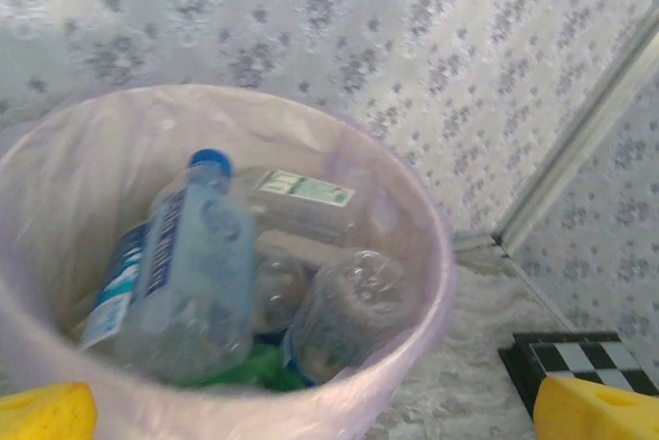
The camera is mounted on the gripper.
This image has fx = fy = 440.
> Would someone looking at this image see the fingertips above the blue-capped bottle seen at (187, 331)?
No
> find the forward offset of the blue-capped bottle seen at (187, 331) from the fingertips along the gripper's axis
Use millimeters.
About 109 millimeters
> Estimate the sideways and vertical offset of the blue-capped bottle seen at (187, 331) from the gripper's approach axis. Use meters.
0.062 meters to the left and 0.064 meters down
